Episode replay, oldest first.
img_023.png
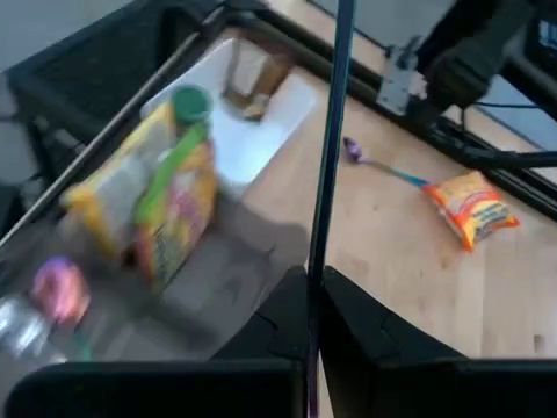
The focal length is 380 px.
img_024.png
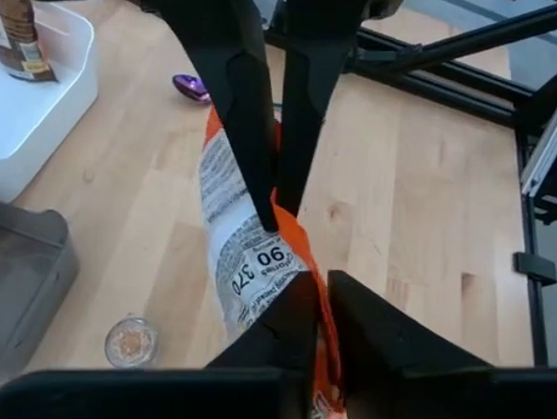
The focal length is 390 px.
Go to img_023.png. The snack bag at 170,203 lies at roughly 0.31 m from the camera.
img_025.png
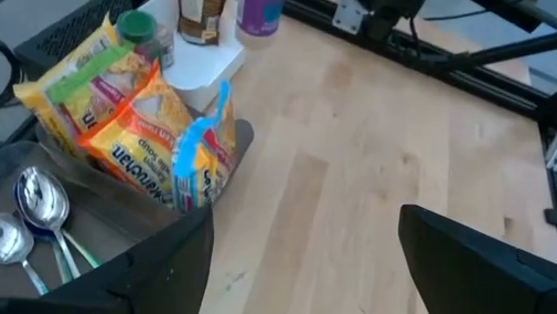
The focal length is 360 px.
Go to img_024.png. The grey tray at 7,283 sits 0.34 m from the camera.
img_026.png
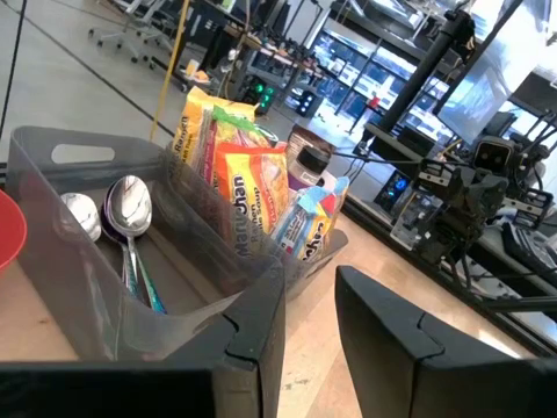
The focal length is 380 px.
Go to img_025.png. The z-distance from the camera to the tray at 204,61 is 0.56 m.
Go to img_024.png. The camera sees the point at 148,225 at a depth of 0.39 m.
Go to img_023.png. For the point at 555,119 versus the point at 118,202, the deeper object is the point at 555,119.
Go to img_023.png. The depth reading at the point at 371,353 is 0.06 m.
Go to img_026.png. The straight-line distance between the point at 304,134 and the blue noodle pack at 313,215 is 0.32 m.
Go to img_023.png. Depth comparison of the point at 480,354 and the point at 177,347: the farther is the point at 480,354.
